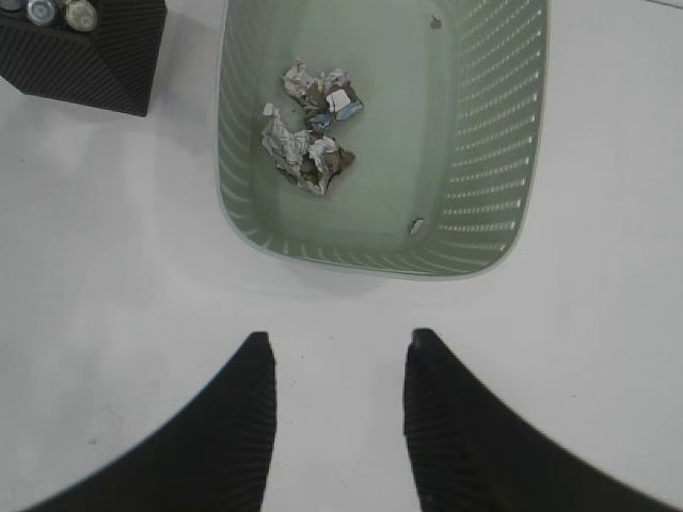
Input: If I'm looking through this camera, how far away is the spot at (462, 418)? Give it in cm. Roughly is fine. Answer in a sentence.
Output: Seen from the camera, the spot at (462, 418) lies at a depth of 8 centimetres.
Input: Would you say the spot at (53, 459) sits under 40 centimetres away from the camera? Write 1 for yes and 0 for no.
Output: 1
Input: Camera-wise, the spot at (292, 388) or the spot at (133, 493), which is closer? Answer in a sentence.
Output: From the camera's viewpoint, the closer of the spot at (292, 388) and the spot at (133, 493) is the spot at (133, 493).
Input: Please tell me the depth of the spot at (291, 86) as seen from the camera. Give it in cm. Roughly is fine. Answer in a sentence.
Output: The camera sees the spot at (291, 86) at a depth of 32 centimetres.
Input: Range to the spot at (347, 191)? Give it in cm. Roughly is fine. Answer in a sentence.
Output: The distance between the lens and the spot at (347, 191) is 33 centimetres.
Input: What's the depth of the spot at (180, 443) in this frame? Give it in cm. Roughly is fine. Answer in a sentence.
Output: The camera is separated from the spot at (180, 443) by 7 centimetres.
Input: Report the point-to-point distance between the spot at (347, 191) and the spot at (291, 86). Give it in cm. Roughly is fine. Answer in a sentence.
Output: The estimated distance from the spot at (291, 86) to the spot at (347, 191) is 7 centimetres.
